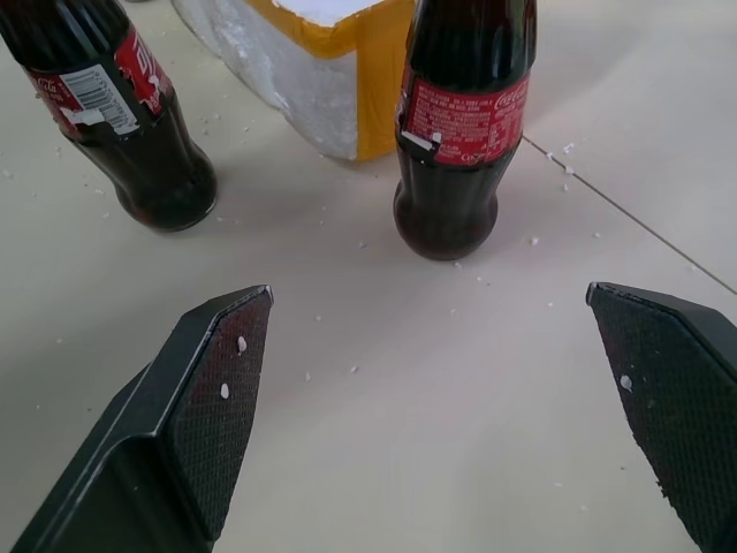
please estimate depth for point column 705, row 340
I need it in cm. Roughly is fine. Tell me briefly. The distance from the camera to point column 705, row 340 is 7 centimeters.
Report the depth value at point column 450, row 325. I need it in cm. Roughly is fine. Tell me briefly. The camera is separated from point column 450, row 325 by 24 centimeters.
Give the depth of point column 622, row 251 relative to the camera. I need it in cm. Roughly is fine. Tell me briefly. Point column 622, row 251 lies at roughly 26 centimeters from the camera.
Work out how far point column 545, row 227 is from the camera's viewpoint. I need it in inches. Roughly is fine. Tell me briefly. The camera sees point column 545, row 227 at a depth of 11 inches.
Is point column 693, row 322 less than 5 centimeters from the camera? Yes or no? no
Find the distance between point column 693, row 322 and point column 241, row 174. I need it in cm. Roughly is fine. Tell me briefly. The estimated distance from point column 241, row 174 to point column 693, row 322 is 28 centimeters.
